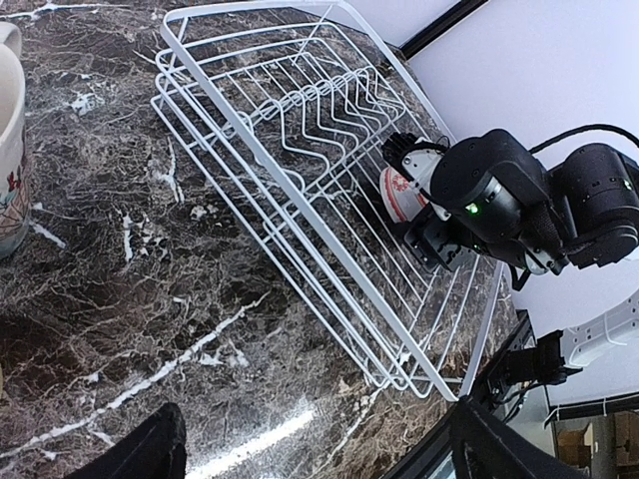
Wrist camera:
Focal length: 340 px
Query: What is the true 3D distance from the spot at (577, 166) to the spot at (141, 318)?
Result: Looks like 352 mm.
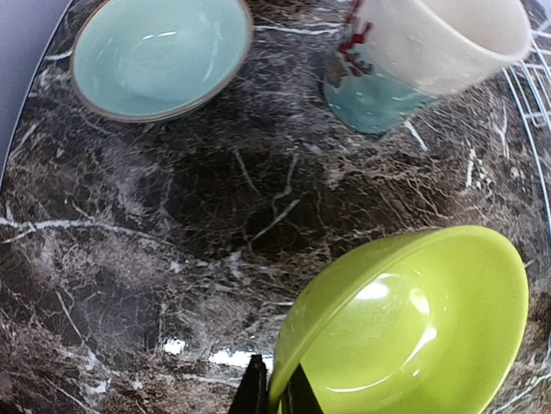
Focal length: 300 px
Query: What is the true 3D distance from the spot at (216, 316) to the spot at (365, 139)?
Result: Looks like 175 mm.
